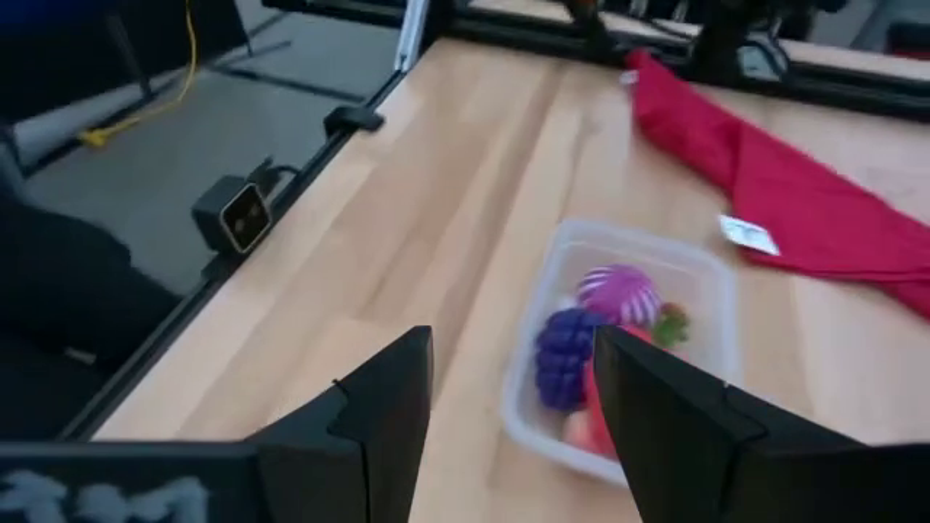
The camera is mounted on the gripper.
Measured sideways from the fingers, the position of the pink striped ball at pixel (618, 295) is 89 millimetres to the right.
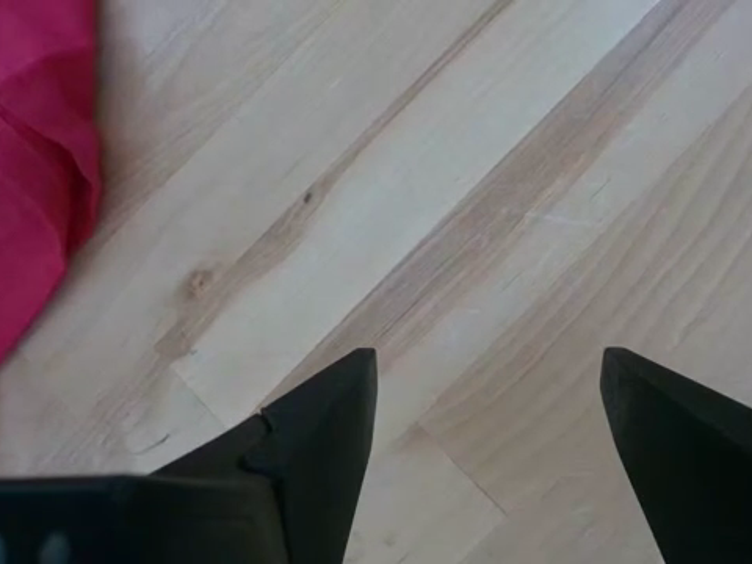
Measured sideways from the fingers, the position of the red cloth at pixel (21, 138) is 165 millimetres to the left.
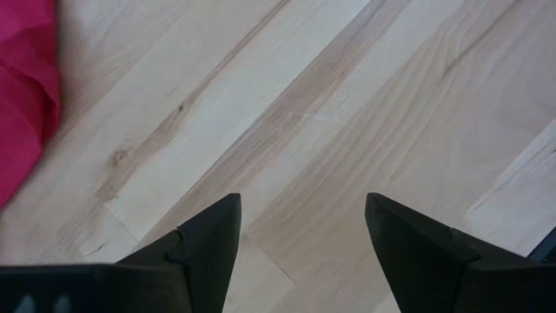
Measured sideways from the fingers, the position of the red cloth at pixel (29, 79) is 173 millimetres to the left.
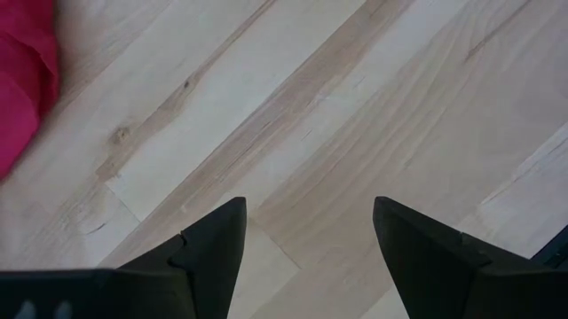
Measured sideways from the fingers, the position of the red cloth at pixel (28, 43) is 164 millimetres to the left.
